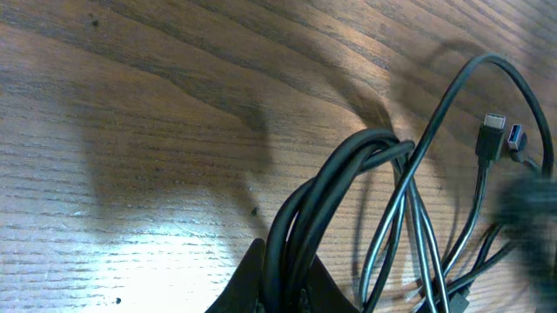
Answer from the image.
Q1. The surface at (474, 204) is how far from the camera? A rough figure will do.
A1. ~18 centimeters

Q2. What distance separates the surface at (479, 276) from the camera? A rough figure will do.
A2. ~20 centimeters

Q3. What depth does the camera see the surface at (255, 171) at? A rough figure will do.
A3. ~12 centimeters

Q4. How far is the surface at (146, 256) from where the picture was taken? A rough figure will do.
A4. ~11 centimeters

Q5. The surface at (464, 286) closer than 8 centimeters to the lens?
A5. No

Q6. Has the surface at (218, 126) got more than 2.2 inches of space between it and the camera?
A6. Yes

